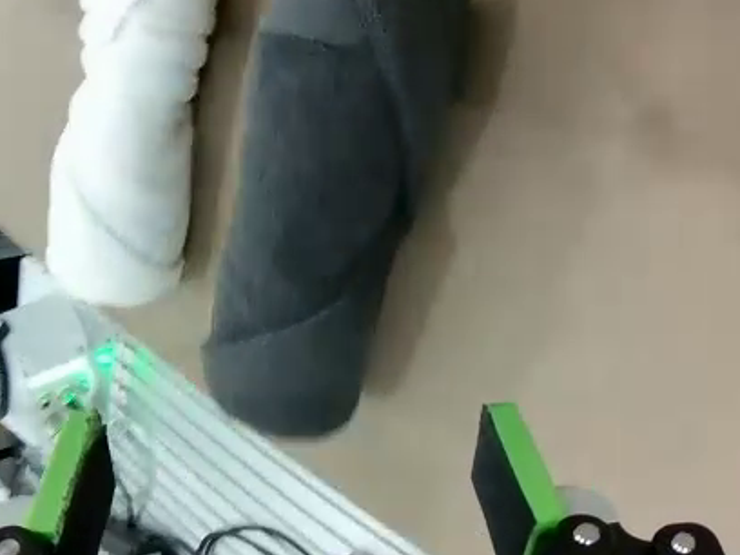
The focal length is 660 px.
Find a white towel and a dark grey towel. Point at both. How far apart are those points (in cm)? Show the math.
White towel: at (122, 165), depth ≈ 35.1 cm
Dark grey towel: at (360, 64), depth ≈ 24.2 cm
Offset in the image plane ≈ 12.3 cm
Depth offset = 35.1 - 24.2 = 10.9 cm
Distance = √(offset in the image plane² + depth offset²) = √(12.3² + 10.9²) = 16.4 cm
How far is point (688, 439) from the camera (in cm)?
23.4
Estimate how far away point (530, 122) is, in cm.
26.5
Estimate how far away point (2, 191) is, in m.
0.594
